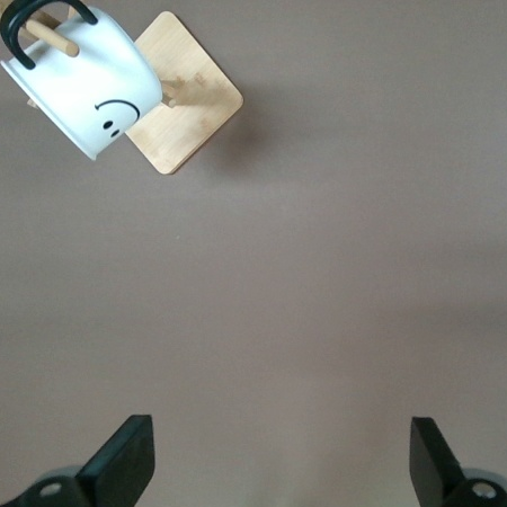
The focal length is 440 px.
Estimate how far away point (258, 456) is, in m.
0.693
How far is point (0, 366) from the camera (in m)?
0.715
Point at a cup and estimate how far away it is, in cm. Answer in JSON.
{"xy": [95, 95], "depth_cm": 33.2}
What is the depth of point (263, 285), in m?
0.642
